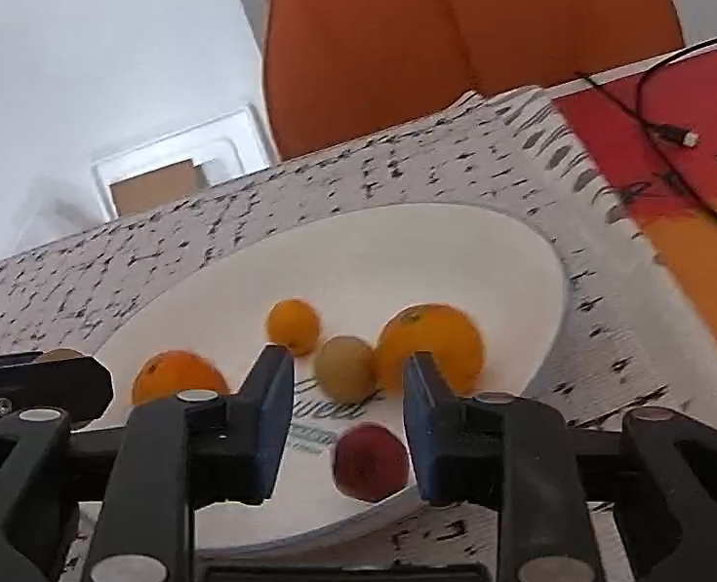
Q1. Is the surface at (x=258, y=81) nearer the camera than the surface at (x=530, y=92) is?
(1) Yes
(2) No
A1. 2

Q2. Can you tell how far the surface at (x=638, y=28) is from the camera?
(1) 72.4 cm
(2) 33.2 cm
A2. 1

Q3. Give me the range from the camera to the surface at (x=607, y=471).
(1) 9.0 cm
(2) 5.2 cm
A3. 1

Q4. Say how far the surface at (x=617, y=462) is from the surface at (x=376, y=541).
(1) 27.0 cm
(2) 48.4 cm
(3) 15.1 cm
(4) 8.4 cm
A4. 3

Q5. Is the surface at (x=617, y=462) at a shallower depth than the surface at (x=450, y=55)?
(1) Yes
(2) No
A5. 1

Q6. How far back from the lens is the surface at (x=376, y=541)?
(1) 96.0 cm
(2) 59.3 cm
(3) 36.6 cm
(4) 22.6 cm
A6. 4

